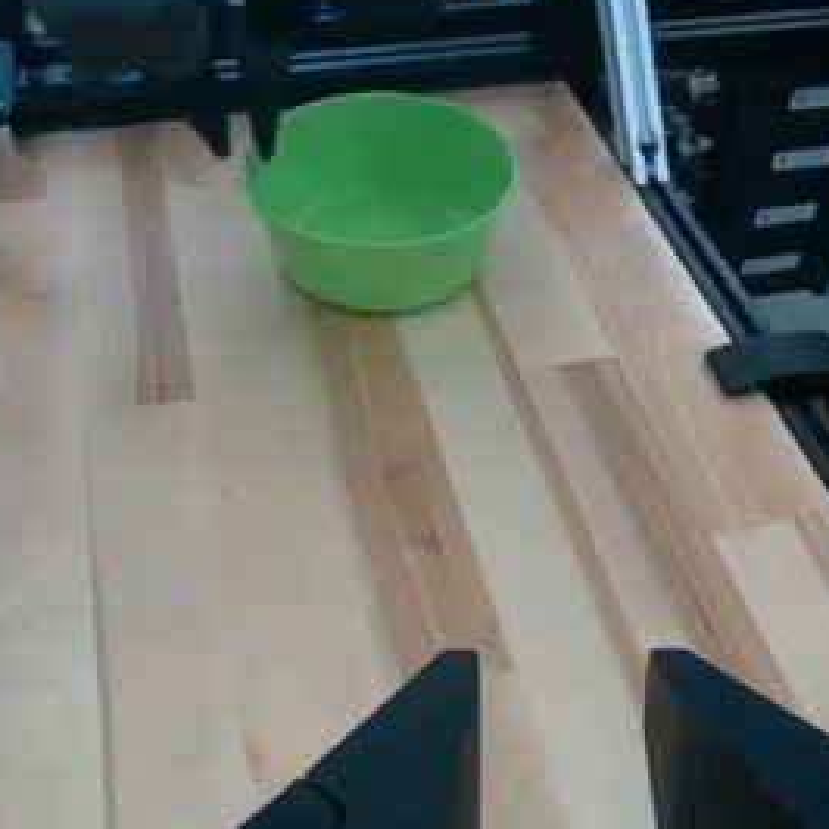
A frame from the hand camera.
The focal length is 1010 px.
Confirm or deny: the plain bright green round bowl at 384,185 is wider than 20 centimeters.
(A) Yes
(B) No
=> B
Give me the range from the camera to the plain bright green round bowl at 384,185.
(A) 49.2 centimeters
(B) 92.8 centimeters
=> A
